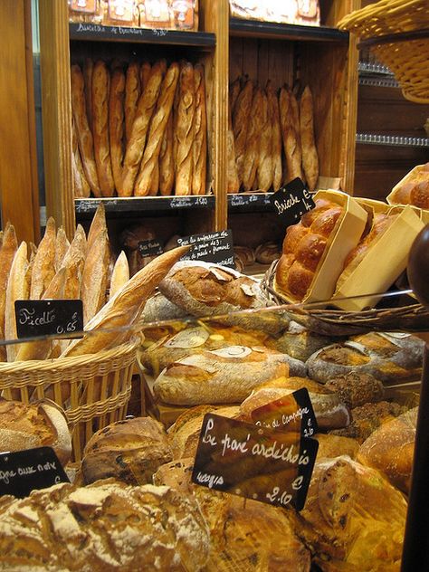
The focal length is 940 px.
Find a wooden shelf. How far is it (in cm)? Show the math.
Position in the image: (139, 35)
Edge pixels: (69, 30), (215, 41)
Size in the image = sqrt((215 - 69)^2 + (41 - 30)^2) = 146 px
Physical size ≈ 54.1 cm
Distance from the camera = focal length * physical size / size in the image = 940 * 54.1 / 146 = 348.3 cm
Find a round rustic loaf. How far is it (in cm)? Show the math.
Position in the image: (127, 452)
Edge pixels: (81, 465), (167, 438)
Size in the image = sqrt((167 - 81)^2 + (465 - 438)^2) = 90 px
Physical size ≈ 18.3 cm
Distance from the camera = focal length * physical size / size in the image = 940 * 18.3 / 90 = 191.1 cm
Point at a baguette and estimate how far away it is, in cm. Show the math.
Position in the image: (101, 128)
Edge pixels: (100, 60), (105, 195)
Size in the image = sqrt((105 - 100)^2 + (195 - 60)^2) = 135 px
Physical size ≈ 52.0 cm
Distance from the camera = focal length * physical size / size in the image = 940 * 52.0 / 135 = 362.1 cm
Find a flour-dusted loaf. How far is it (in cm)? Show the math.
Position in the image: (219, 375)
Edge pixels: (154, 389), (302, 369)
Size in the image = sqrt((302 - 154)^2 + (389 - 369)^2) = 149 px
Physical size ≈ 32.2 cm
Distance from the camera = focal length * physical size / size in the image = 940 * 32.2 / 149 = 203.1 cm
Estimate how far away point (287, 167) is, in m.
3.995
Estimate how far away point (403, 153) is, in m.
4.510
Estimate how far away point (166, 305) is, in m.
2.726
